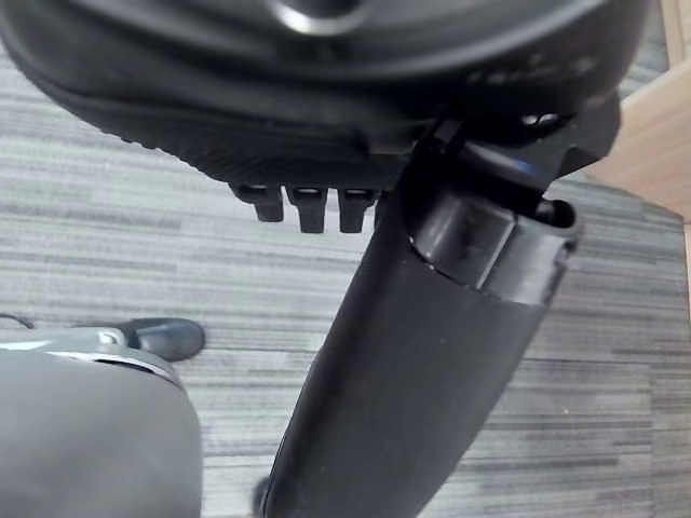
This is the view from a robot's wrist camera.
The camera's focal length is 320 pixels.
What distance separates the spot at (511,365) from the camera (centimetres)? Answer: It's roughly 5cm from the lens.
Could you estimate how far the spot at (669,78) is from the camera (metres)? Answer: Approximately 0.43m.
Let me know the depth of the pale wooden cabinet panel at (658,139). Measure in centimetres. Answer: I'd say 53cm.
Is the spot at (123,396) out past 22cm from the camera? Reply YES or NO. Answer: NO
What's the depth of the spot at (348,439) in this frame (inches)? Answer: Its depth is about 2in.
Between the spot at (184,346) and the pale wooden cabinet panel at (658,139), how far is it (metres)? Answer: Around 0.83m.
